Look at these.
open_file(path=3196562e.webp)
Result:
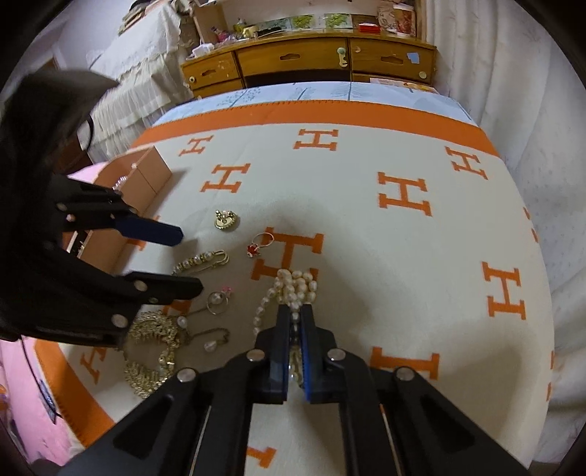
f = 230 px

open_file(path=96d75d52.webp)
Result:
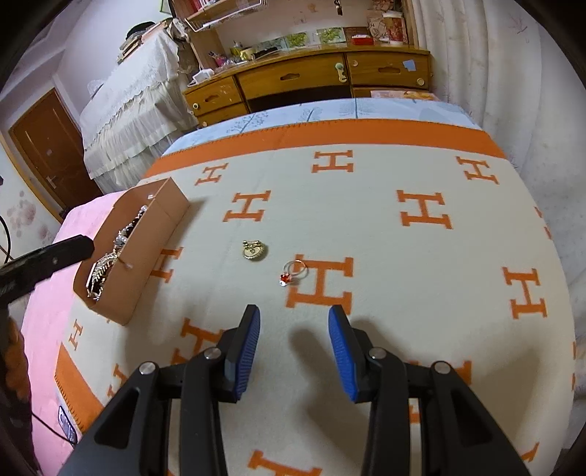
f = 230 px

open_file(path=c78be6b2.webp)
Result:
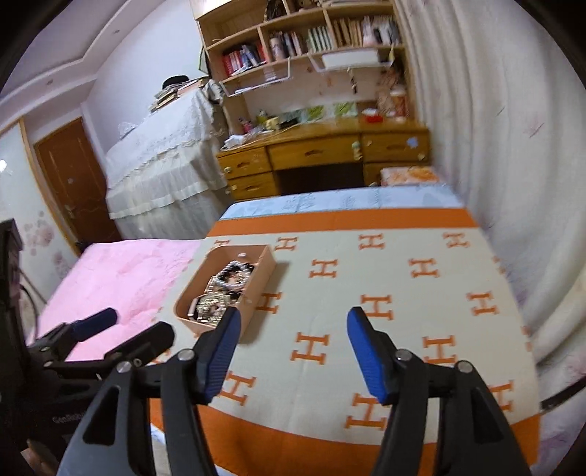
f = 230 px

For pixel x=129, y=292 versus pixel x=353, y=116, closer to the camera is pixel x=129, y=292.
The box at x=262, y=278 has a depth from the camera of 0.377 m.
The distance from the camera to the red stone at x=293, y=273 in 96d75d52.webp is 0.170 m.
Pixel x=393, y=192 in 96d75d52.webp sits 0.190 m from the camera.
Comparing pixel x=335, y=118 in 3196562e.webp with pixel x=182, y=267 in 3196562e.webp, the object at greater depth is pixel x=335, y=118 in 3196562e.webp.
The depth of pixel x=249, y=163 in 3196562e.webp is 0.222 m.
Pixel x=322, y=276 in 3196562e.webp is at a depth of 0.147 m.
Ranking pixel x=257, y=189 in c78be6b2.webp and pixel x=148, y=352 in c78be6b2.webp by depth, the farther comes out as pixel x=257, y=189 in c78be6b2.webp.
